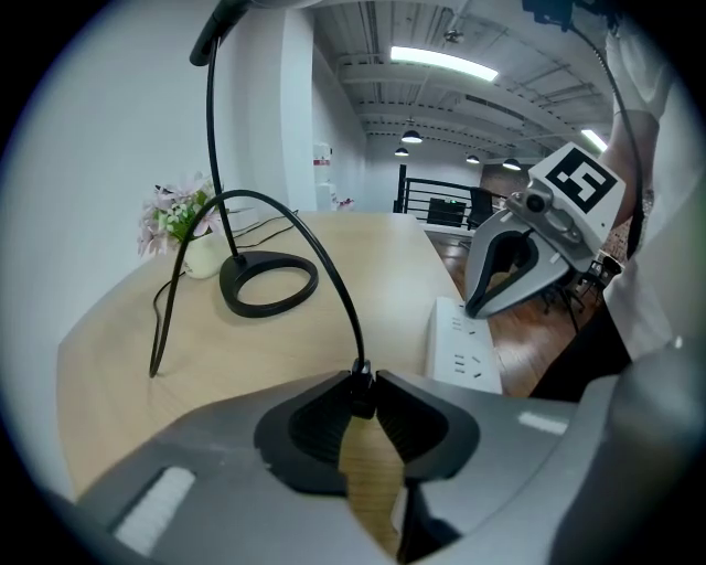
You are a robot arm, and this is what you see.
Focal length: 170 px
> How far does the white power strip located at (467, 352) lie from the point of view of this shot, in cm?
The camera is 11.6 centimeters from the white power strip located at (467, 352).
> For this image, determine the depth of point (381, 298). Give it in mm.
Estimated at 223 millimeters.
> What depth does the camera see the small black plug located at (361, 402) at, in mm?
Maybe 97 millimeters.
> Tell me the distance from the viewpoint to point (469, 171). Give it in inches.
Somewhere near 135.7 inches.
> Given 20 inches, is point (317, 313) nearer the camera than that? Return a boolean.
true
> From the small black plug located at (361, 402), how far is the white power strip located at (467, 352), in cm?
~9.2 centimeters
